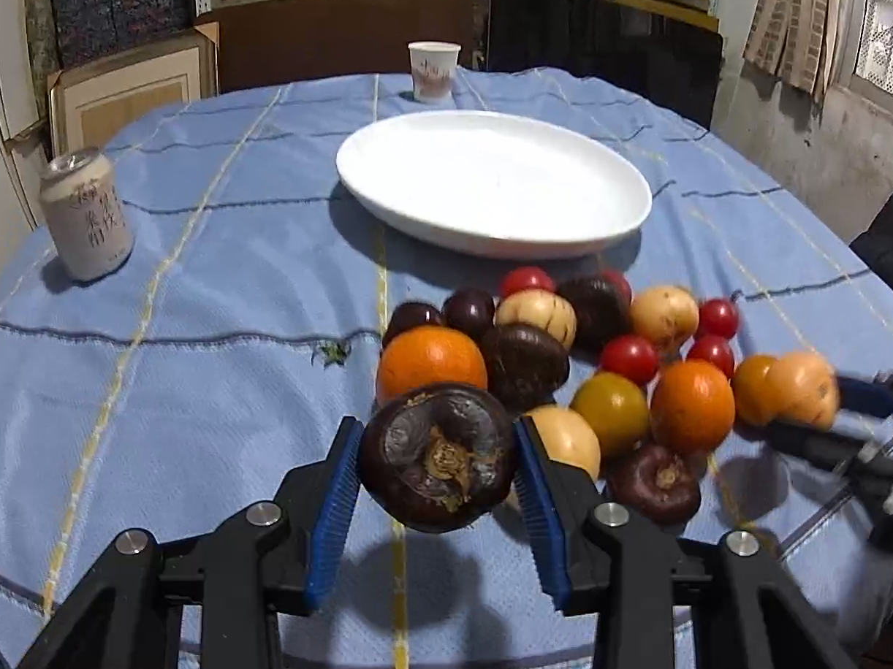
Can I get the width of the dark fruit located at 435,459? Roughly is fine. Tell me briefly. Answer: Maybe 39 mm.
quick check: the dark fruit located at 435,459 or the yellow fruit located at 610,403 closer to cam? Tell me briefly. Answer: Looks like the dark fruit.
